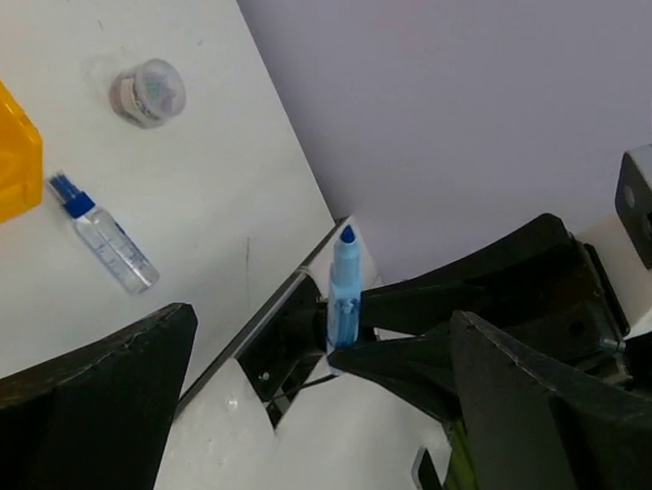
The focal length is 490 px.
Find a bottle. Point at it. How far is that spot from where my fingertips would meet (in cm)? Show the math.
Where the fingertips would meet: pixel (318, 317), depth ≈ 14.9 cm
Bottle: pixel (97, 227), depth ≈ 43.9 cm
Forward = object depth - fingertip depth = 43.9 - 14.9 = 29.0 cm
Right of the fingertips ≈ -21.3 cm
Down from the fingertips ≈ -4.8 cm
Distance = √(forward² + right² + down²) = √(29.0² + (-21.3)² + (-4.8)²) = 36.3 cm
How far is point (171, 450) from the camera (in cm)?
48.5
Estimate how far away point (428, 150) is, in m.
0.767
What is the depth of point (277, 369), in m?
0.640
